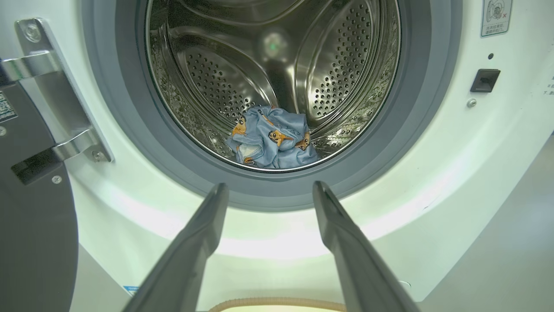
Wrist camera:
> Between the drum near (x=281, y=75) and the point at (x=63, y=81), which is at greater depth?
The drum near (x=281, y=75)
> What depth would a depth sensor at the camera report for the point at (x=248, y=33)?
Roughly 19.1 inches
> what depth is the point at (x=336, y=102) at
Roughly 22.8 inches
> Which is nearer to us in this shot, the point at (x=194, y=62) or the point at (x=407, y=158)?
The point at (x=407, y=158)
> I want to know how far the point at (x=300, y=89) is from the camera.
Roughly 21.7 inches
> Any idea how far the point at (x=63, y=81) is from the drum near (x=281, y=75)?
Roughly 16.9 inches
> Distance of the point at (x=500, y=296) from the lens?
Roughly 16.8 inches
